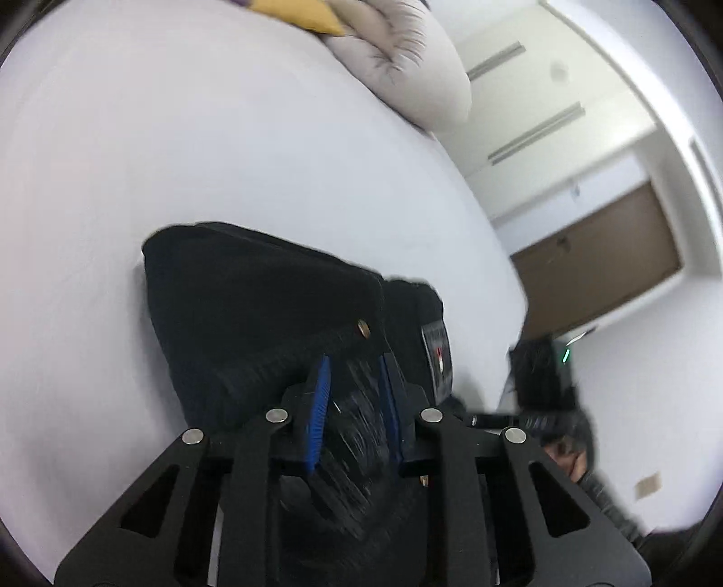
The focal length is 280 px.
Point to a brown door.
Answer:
[601,263]

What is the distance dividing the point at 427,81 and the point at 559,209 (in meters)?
2.080

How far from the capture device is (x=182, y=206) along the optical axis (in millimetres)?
175

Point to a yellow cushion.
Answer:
(298,13)

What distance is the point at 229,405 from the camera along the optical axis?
0.101 metres

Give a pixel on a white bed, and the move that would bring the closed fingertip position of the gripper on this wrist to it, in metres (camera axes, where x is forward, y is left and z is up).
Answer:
(180, 157), offset (0.058, 0.149, 0.152)

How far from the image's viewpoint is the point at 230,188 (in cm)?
21.7

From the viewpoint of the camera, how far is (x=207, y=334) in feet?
0.369

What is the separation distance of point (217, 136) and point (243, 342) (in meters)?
0.227

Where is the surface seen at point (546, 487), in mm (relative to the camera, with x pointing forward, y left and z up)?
(49, -51, -52)

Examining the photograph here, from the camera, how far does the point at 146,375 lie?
0.113 meters

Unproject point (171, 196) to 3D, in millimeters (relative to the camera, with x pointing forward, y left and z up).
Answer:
(170, 138, 73)

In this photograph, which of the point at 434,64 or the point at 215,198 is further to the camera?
the point at 434,64

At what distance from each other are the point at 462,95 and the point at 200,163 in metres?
1.242

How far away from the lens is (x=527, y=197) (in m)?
2.045

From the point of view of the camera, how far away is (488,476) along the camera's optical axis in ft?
0.211

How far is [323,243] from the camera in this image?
0.278 metres

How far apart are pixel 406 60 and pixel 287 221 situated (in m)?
0.900

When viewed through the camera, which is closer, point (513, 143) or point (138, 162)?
point (138, 162)

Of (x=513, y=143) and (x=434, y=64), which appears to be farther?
(x=513, y=143)
